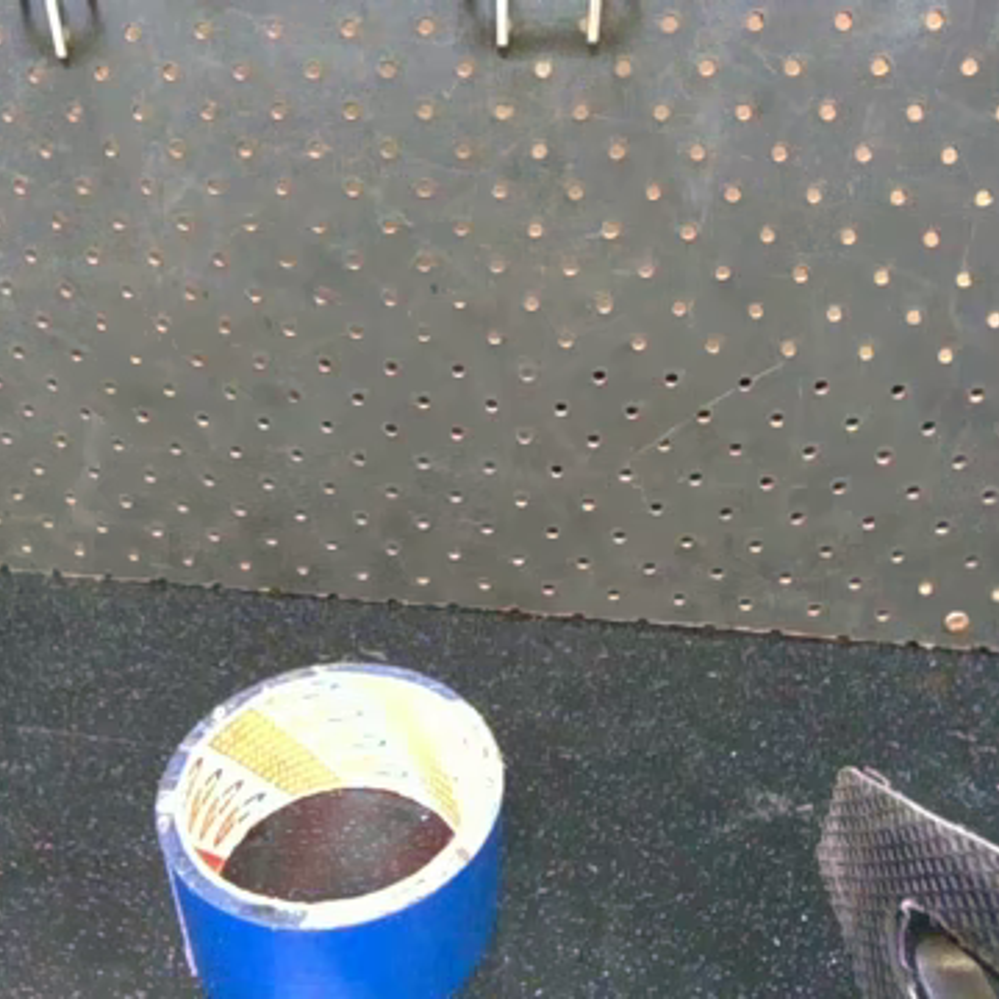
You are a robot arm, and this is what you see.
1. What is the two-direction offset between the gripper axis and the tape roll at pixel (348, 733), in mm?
Shift 19 millimetres left and 117 millimetres down.
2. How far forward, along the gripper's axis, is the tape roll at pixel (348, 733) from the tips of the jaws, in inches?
That'd be 5.4 inches.
